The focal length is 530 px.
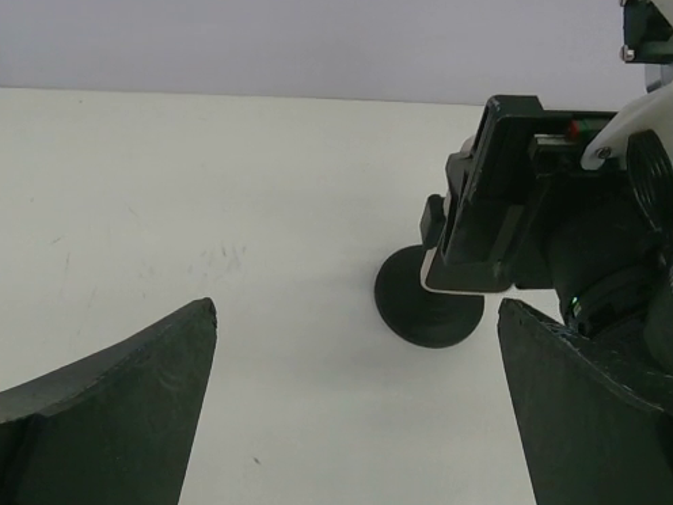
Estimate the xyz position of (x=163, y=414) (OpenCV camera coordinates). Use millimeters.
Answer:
(-36, 34, 113)

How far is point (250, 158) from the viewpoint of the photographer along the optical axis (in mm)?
611

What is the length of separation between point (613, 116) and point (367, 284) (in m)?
0.354

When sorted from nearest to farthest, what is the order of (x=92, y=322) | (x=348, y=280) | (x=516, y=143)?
(x=516, y=143) < (x=92, y=322) < (x=348, y=280)

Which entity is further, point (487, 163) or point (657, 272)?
point (487, 163)

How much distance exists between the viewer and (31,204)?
548 mm

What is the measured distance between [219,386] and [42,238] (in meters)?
0.232

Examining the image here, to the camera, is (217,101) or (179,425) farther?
(217,101)

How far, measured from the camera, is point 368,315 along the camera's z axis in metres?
0.525

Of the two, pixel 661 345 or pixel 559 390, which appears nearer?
pixel 559 390

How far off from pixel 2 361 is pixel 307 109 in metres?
0.418

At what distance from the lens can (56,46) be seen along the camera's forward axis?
585mm

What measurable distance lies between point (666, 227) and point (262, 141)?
19.54 inches

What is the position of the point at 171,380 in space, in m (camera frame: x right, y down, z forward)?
(-0.036, 0.028, 0.117)

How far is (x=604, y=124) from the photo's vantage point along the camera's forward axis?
0.205m

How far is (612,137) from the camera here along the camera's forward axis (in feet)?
0.633

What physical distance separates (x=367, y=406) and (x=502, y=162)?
315mm

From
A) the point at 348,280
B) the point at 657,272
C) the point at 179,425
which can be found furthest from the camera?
the point at 348,280

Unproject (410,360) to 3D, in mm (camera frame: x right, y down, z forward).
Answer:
(71, 103, 506)

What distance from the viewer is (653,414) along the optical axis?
0.227ft

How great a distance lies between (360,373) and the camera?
49.3 cm

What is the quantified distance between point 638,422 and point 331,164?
56.3 cm

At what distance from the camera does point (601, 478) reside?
0.277 feet
